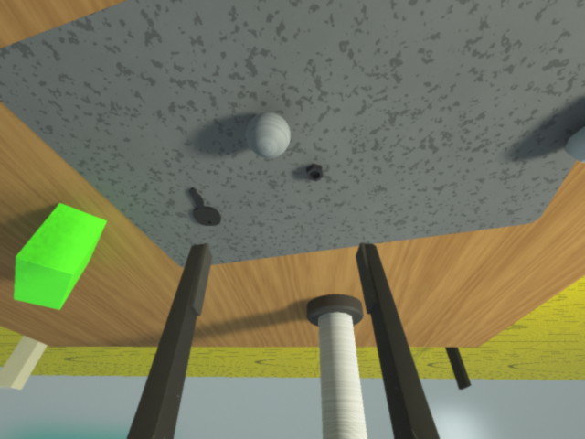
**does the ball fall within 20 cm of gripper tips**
Yes.

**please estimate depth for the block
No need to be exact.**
About 24 cm.

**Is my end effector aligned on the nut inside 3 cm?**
No.

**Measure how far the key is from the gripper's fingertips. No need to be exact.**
About 17 cm.

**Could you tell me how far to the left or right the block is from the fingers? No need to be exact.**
Left by 21 cm.

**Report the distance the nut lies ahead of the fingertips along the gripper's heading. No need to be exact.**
About 11 cm.

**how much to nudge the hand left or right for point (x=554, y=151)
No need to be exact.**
Right by 21 cm.

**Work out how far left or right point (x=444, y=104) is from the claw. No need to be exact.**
Right by 11 cm.

